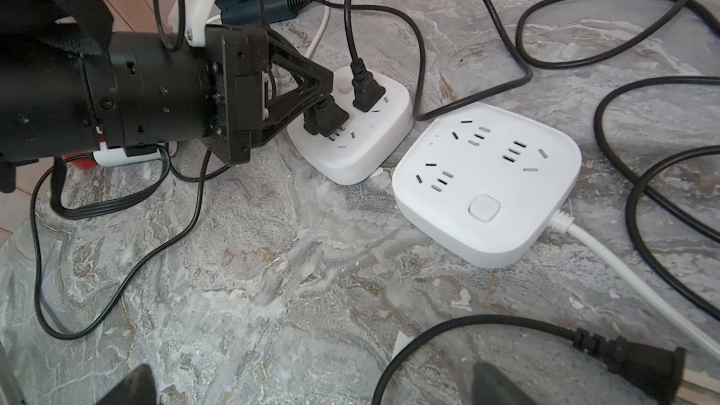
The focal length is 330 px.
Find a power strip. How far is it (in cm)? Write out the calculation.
Position in the image: (485, 176)
Edges: (422, 133), (549, 221)
Size in pixels = sqrt((549 - 422)^2 + (221 - 133)^2) = 155 px
True size: about 10.0 cm
Depth = focal length * true size / size in pixels = 330 * 10.0 / 155 = 21.3 cm
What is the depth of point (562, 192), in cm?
19.5
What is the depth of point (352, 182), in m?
0.28
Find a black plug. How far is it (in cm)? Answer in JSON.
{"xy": [369, 91], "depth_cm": 27.8}
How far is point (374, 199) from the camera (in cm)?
27.7
